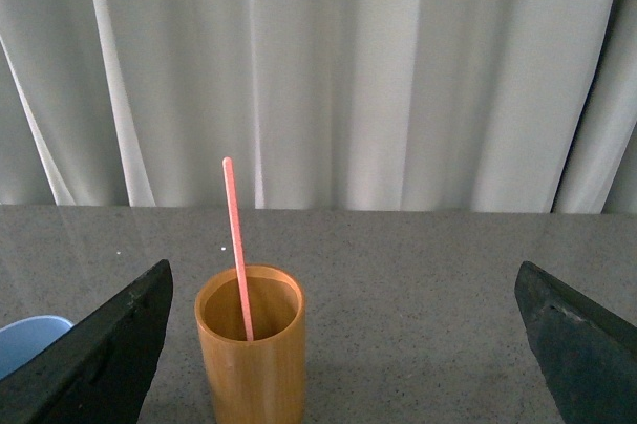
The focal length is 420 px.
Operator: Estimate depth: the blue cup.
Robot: 12.7 in
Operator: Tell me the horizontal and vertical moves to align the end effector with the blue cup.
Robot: left 9.2 in, down 8.1 in
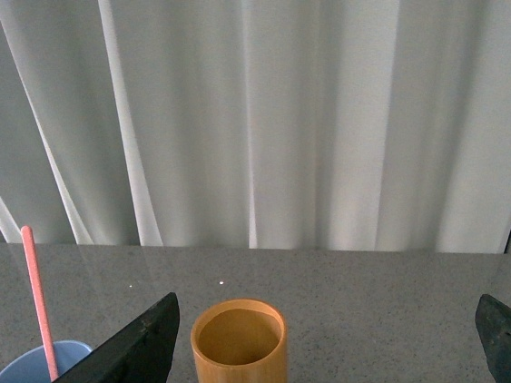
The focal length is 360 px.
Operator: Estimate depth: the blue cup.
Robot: 12.5 in
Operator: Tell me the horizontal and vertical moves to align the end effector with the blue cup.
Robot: left 9.6 in, down 8.2 in
